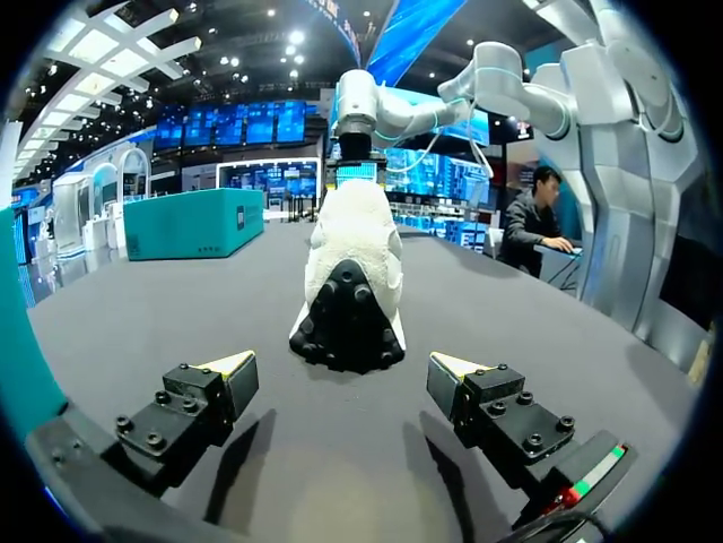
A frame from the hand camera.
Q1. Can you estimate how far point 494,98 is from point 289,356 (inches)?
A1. 24.4 inches

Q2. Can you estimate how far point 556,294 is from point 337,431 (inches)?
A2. 15.9 inches

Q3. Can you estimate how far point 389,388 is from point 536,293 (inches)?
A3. 12.4 inches

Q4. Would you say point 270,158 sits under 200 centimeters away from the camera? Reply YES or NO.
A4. NO

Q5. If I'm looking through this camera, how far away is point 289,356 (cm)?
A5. 17.1 centimeters

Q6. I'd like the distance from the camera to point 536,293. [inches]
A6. 11.9 inches

